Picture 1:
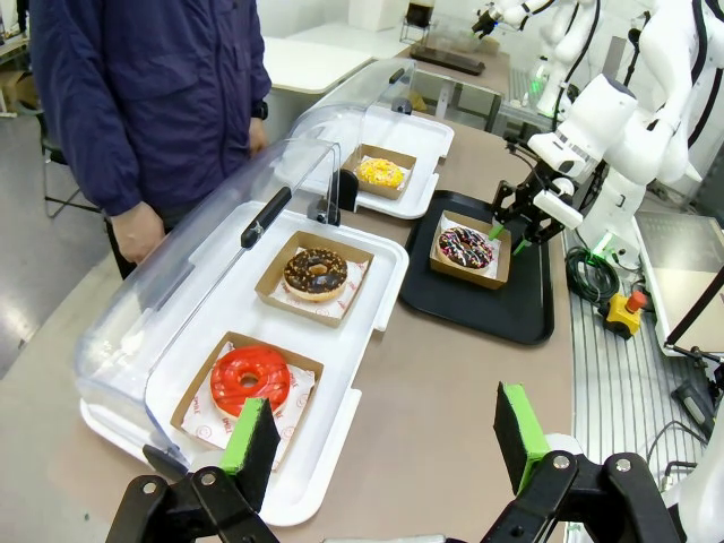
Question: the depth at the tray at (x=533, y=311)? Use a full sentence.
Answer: The z-distance from the camera to the tray at (x=533, y=311) is 636 mm.

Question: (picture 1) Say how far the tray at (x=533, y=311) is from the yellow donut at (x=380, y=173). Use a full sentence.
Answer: The real-world distance between the tray at (x=533, y=311) and the yellow donut at (x=380, y=173) is approximately 390 mm.

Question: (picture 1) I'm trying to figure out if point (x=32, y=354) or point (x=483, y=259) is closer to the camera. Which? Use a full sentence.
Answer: Point (x=32, y=354) and point (x=483, y=259) differ in depth, and the closer of them is point (x=483, y=259).

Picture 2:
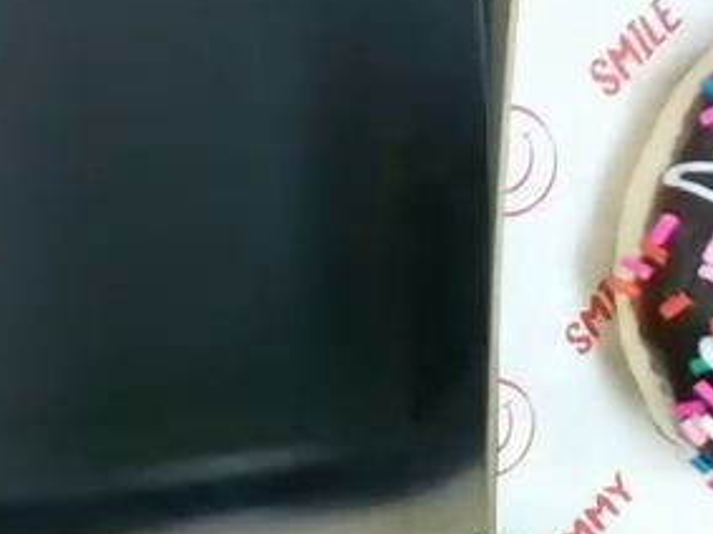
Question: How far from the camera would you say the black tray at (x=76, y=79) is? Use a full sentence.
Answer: By my estimate, the black tray at (x=76, y=79) is 228 mm from the camera.

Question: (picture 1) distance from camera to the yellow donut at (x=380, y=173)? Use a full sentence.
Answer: In camera coordinates, the yellow donut at (x=380, y=173) has a depth of 778 mm.

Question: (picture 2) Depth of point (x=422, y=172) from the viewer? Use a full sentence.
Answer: In camera coordinates, point (x=422, y=172) has a depth of 244 mm.

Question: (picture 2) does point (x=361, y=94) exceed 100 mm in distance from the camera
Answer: yes

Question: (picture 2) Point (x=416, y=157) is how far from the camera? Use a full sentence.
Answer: Along the camera's viewing axis, point (x=416, y=157) is 244 mm out.

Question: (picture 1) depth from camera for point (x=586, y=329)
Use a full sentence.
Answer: Point (x=586, y=329) sits 816 mm from the camera.

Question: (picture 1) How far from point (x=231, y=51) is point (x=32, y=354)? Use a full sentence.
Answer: The direct distance between point (x=32, y=354) and point (x=231, y=51) works out to 1465 mm.

